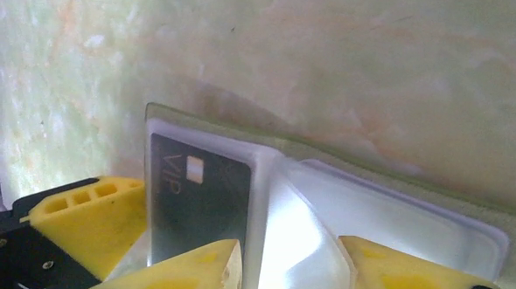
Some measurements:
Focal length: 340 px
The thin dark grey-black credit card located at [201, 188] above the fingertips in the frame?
yes
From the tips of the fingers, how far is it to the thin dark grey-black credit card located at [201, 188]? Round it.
0.07 meters
